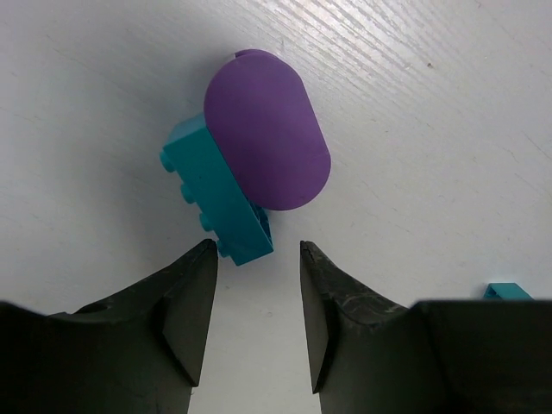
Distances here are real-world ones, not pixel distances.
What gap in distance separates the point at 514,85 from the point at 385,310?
15.1cm

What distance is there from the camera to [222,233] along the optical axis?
148mm

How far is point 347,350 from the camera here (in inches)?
2.55

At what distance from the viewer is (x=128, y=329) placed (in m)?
0.063

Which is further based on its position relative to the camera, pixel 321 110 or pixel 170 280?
pixel 321 110

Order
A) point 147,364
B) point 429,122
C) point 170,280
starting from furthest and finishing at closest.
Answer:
point 429,122, point 170,280, point 147,364

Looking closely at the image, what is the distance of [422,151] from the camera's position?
172 mm

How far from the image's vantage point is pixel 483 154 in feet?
0.577

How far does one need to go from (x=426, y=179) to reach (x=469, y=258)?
0.068m

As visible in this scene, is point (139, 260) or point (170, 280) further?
point (139, 260)

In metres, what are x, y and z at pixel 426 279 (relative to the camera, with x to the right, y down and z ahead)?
(0.099, 0.043, 0.213)

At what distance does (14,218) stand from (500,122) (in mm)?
250

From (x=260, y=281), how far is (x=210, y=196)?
0.268 ft

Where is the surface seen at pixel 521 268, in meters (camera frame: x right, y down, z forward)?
(0.163, 0.038, 0.216)

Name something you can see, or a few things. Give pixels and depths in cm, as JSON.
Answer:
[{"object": "cyan-blue studded plastic brick", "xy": [216, 203], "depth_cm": 14.0}]

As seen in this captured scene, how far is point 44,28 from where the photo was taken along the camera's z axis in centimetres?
13.3

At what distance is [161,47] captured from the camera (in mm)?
140

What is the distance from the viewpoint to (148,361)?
7.3cm
